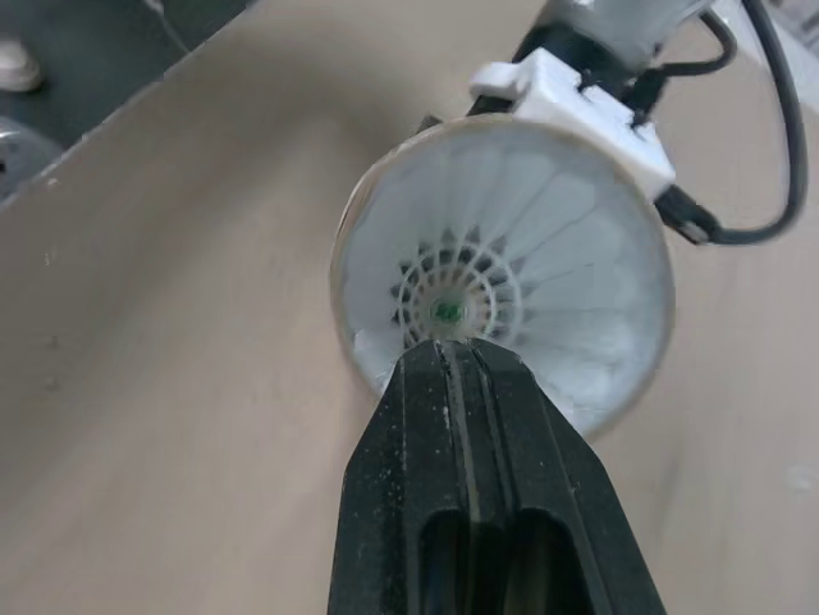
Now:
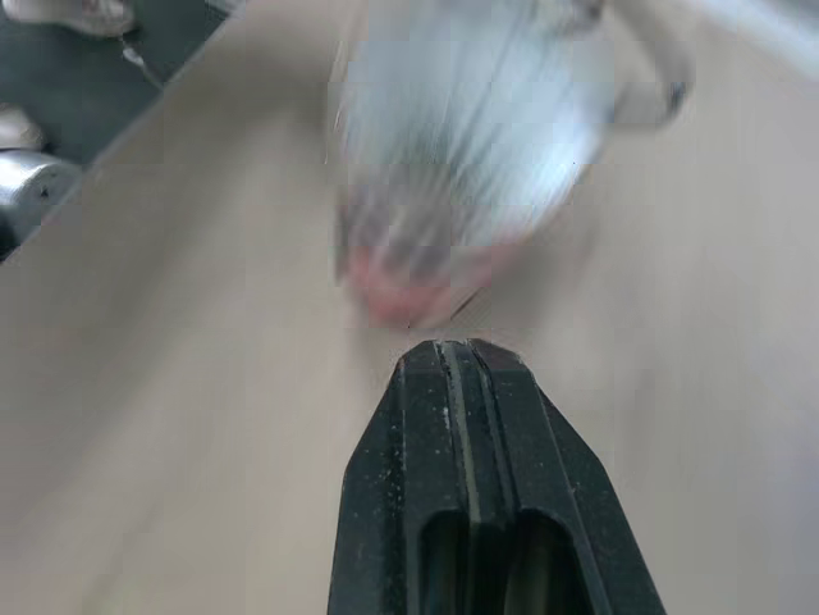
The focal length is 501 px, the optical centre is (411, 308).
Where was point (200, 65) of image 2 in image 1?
[213, 35]
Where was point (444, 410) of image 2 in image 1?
on the gripper
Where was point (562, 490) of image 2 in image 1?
on the gripper
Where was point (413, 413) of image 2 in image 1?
on the gripper
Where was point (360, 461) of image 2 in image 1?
on the gripper
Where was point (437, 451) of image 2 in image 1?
on the gripper
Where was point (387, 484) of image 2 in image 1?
on the gripper
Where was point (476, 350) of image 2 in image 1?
on the gripper
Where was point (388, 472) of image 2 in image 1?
on the gripper
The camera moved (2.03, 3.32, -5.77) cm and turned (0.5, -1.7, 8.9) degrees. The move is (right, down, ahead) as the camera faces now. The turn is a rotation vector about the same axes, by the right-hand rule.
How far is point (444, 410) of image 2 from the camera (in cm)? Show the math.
Same point in image 1: it moves with the camera, so can't triangulate
Estimated depth ≈ 6.8 cm
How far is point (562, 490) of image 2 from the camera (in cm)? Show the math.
Same point in image 1: it moves with the camera, so can't triangulate
Estimated depth ≈ 6.0 cm
